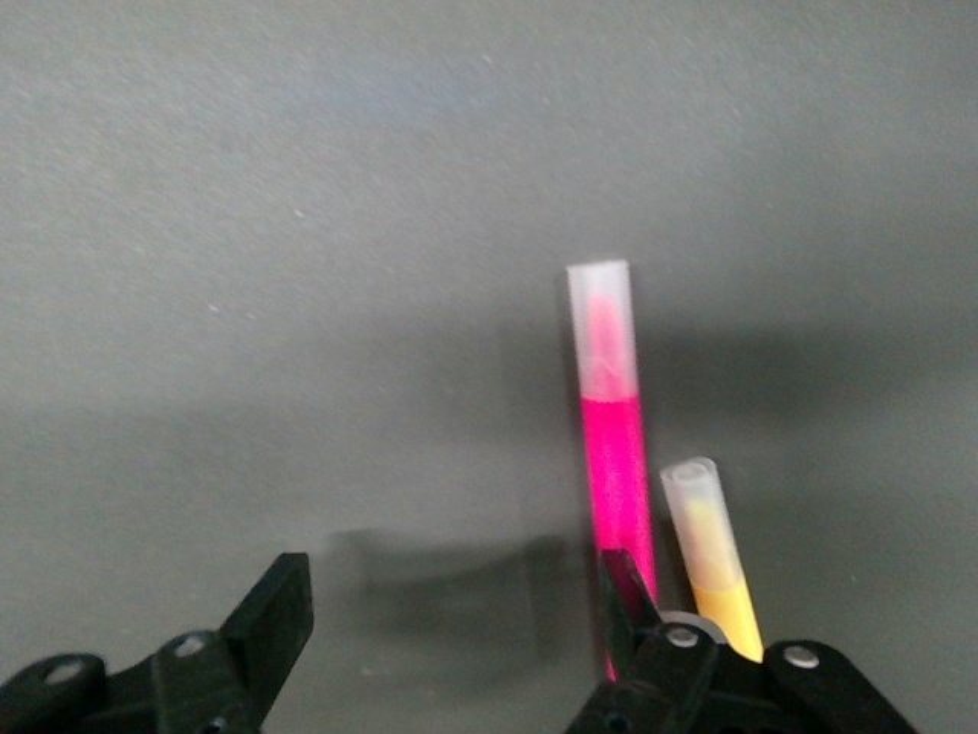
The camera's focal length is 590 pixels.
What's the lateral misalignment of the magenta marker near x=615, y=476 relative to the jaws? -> Roughly 1.7 inches to the right.
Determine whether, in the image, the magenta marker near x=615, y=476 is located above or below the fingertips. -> The magenta marker near x=615, y=476 appears above the fingertips in the image.
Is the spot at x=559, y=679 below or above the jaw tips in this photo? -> The spot at x=559, y=679 appears below the jaw tips in the photo.
